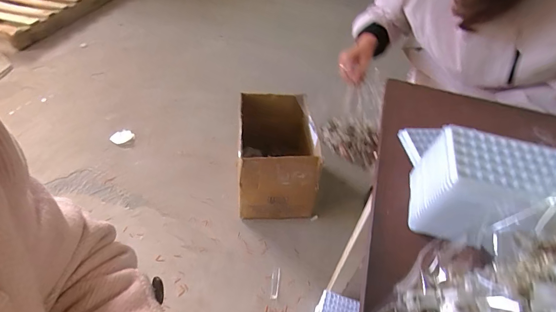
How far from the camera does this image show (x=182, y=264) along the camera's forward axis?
3.426 feet

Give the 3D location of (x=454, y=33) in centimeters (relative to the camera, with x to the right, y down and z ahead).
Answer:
(36.8, -25.5, 68.7)

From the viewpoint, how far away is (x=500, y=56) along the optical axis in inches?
27.20

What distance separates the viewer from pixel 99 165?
138.6 centimetres

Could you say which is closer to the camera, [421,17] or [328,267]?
[421,17]

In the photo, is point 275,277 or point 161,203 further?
point 161,203

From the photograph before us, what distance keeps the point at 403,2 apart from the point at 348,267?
26.60 inches

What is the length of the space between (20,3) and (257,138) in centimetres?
195.0

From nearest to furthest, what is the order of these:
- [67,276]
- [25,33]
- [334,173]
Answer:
[67,276]
[334,173]
[25,33]

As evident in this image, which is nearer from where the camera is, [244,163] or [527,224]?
[527,224]

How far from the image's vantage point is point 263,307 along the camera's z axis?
1.008m

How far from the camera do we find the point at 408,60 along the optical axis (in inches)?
36.53

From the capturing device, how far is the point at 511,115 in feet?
2.037

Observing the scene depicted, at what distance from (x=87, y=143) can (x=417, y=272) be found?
154.2cm

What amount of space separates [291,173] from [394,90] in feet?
1.667

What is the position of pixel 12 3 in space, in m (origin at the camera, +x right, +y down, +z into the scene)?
(-1.744, -1.006, 2.166)

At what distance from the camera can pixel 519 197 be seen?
1.035 feet

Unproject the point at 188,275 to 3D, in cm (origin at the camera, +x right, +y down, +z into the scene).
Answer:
(-27.7, 37.0, 102.0)

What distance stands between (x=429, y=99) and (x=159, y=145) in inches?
47.84

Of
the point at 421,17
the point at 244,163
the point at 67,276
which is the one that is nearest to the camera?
the point at 67,276

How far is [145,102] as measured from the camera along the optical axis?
1.698m

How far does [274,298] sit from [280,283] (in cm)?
5.3

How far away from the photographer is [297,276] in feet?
3.599
